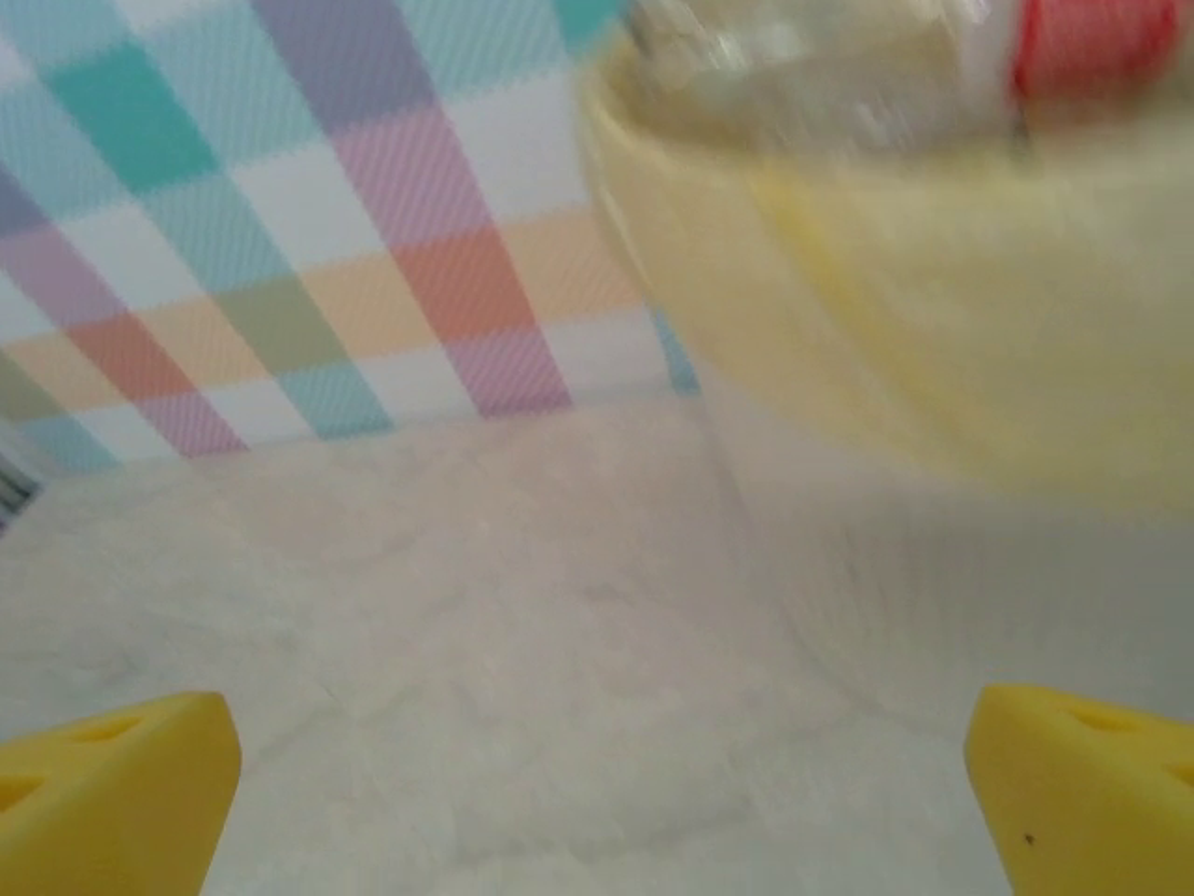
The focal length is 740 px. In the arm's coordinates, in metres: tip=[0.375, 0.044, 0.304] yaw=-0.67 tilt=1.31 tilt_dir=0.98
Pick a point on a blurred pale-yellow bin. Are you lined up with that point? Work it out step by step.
Blurred pale-yellow bin: at (896, 336)
Going straight down, the gripper lands: below the picture
Offset right in the picture ≈ 0.064 m
Offset up in the picture ≈ 0.095 m
Picture right, in the arm's axes = (cos(yaw), sin(yaw)) = (cos(-0.67), sin(-0.67)) = (0.784, -0.621)
Picture up, in the arm's axes = (-sin(yaw), cos(yaw)) = (0.621, 0.784)
Move = offset right · picture right + offset up · picture up = 0.064 · (0.784, -0.621) + 0.095 · (0.621, 0.784) = (0.109, 0.035) m
Target = tip + move = (0.375, 0.044) + (0.109, 0.035) = (0.484, 0.079) m
Distance to move = √(0.109² + 0.035²) = 0.114 m
Lined up (within 0.02 m)? 0.114 ≥ 0.02, so no
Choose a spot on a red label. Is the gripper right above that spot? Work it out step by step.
Red label: at (1101, 36)
Going straight down, the gripper lands: below the picture
Offset right in the picture ≈ 0.156 m
Offset up in the picture ≈ 0.203 m
Picture right, in the arm's axes = (cos(yaw), sin(yaw)) = (cos(-0.67), sin(-0.67)) = (0.784, -0.621)
Picture up, in the arm's axes = (-sin(yaw), cos(yaw)) = (0.621, 0.784)
Move = offset right · picture right + offset up · picture up = 0.156 · (0.784, -0.621) + 0.203 · (0.621, 0.784) = (0.248, 0.062) m
Target = tip + move = (0.375, 0.044) + (0.248, 0.062) = (0.623, 0.106) m
Distance to move = √(0.248² + 0.062²) = 0.256 m
Lined up (within 0.02 m)? 0.256 ≥ 0.02, so no
